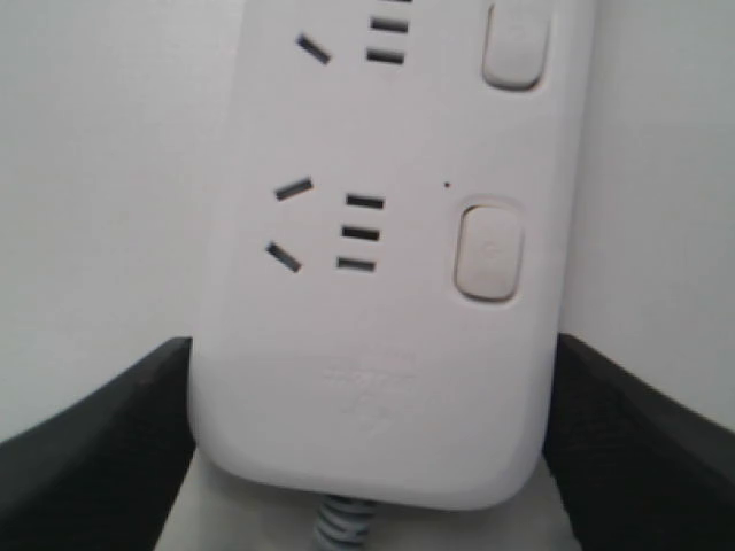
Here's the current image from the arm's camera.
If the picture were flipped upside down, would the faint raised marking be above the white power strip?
Yes

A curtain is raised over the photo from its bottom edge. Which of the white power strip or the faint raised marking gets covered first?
The faint raised marking

